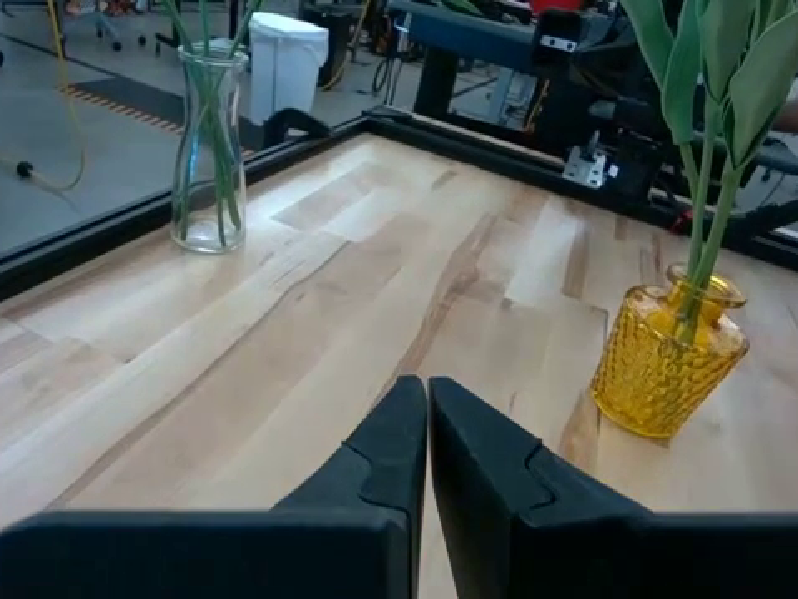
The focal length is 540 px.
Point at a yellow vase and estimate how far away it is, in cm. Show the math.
Position in the image: (667, 363)
Opposite edges: (641, 433), (699, 291)
Apparent span = √((699 - 641)² + (433 - 291)²) = 153 px
True span ≈ 9.3 cm
Distance = focal length × true span / apparent span = 540 × 9.3 / 153 = 32.8 cm
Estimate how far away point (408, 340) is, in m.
0.372
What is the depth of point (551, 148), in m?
1.019
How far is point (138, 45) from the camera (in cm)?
432.5
